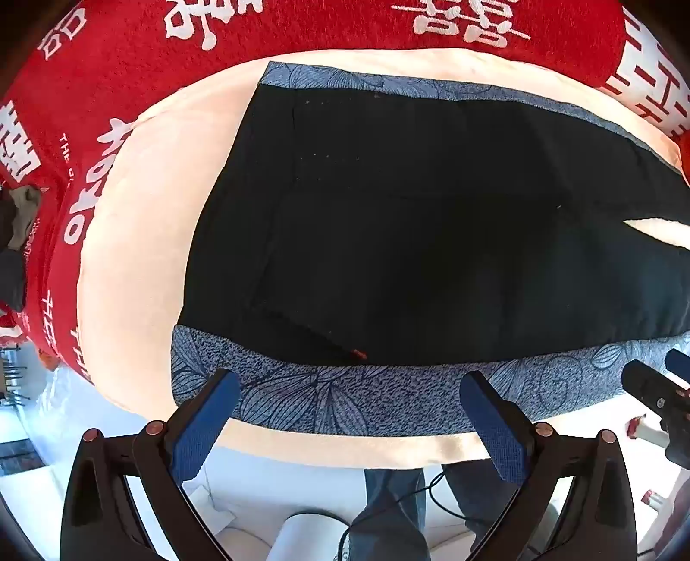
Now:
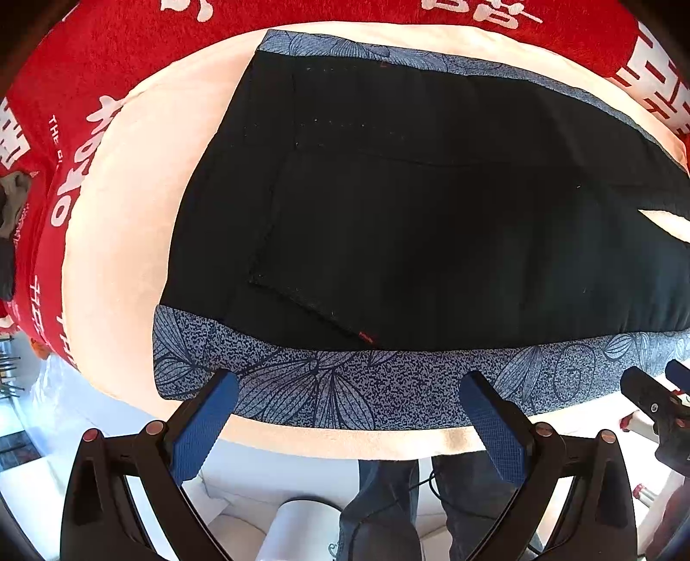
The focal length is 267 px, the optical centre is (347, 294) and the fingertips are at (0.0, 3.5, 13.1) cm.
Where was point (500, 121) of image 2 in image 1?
[487, 146]
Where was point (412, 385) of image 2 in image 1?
[401, 396]
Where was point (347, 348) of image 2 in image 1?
[343, 363]
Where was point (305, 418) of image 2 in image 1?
[306, 425]
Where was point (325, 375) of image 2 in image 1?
[324, 387]
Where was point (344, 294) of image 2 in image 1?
[339, 317]
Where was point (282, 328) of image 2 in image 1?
[283, 346]
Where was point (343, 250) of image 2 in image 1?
[337, 279]
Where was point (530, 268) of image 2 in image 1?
[510, 289]
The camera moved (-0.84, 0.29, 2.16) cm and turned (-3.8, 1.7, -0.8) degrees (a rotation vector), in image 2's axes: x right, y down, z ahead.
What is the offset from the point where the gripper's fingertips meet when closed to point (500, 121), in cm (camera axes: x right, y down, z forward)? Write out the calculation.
In image 1: (487, 146)
Lens distortion: too large to triangulate
Depth ≈ 17.8 cm
Right of the camera ≈ 14.2 cm
Down from the camera ≈ -16.0 cm
From the fingertips = (right, down, depth) - fingertips = (14.2, -16.0, 17.8) - (0.0, 3.5, 13.1) = (14.2, -19.5, 4.7) cm
Between the fingers? no
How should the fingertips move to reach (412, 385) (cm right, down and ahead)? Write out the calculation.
In image 1: (401, 396)
Lens distortion: small
Corrected for the turn = (401, 396) rotated by (3.8, -1.7, 0.8) degrees = (390, 376)
Disparity in x = 390 - 412 = -22 px
Pixels from centre = 390 - 347 = 43 px
Depth = (focal length × move right - pixels from centre × move ahead) / disparity = (267 × (-0.84) - 43 × 2.16) / (-22) = (-224.28 - 92.88) / (-22) = -317.16 / (-22) = 14.4 cm
Right of the camera ≈ 3.8 cm
Down from the camera ≈ 5.2 cm
From the fingertips = (right, down, depth) - fingertips = (3.8, 5.2, 14.4) - (0.0, 3.5, 13.1) = (3.8, 1.7, 1.3) cm
Between the fingers? no
